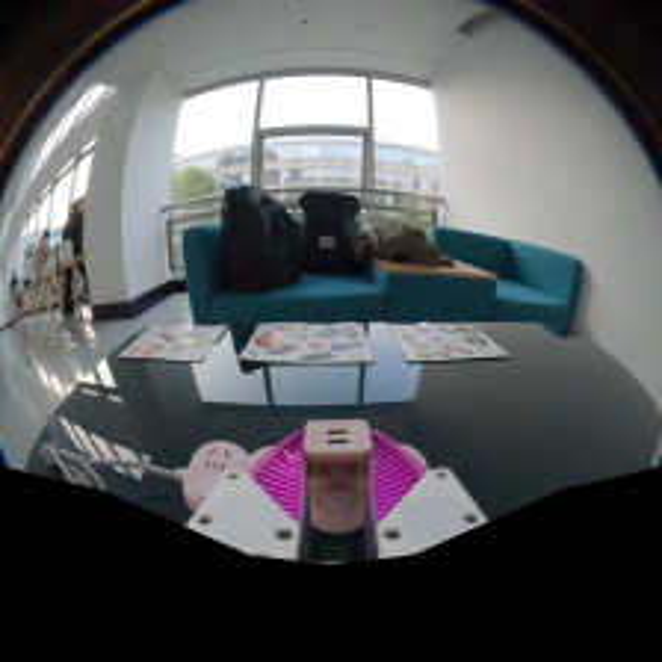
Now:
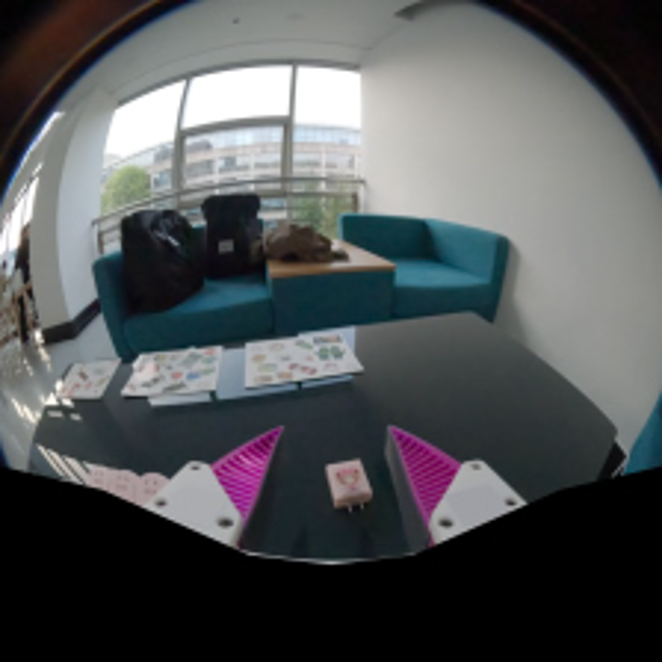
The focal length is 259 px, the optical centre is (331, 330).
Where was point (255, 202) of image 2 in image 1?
[354, 203]
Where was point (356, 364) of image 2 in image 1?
[503, 352]
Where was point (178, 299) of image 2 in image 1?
[280, 284]
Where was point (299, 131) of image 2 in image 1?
[379, 144]
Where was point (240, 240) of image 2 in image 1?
[342, 238]
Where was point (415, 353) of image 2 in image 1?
[540, 347]
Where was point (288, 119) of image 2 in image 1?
[368, 131]
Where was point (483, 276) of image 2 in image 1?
[561, 297]
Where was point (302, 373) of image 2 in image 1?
[460, 354]
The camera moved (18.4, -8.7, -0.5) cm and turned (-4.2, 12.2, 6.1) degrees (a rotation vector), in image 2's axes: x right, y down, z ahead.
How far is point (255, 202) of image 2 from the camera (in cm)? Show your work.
In image 1: (354, 203)
Lens distortion: too large to triangulate
Estimated depth ~ 119.1 cm
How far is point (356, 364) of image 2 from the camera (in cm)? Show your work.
In image 1: (503, 352)
Lens distortion: too large to triangulate
Estimated depth ~ 48.1 cm
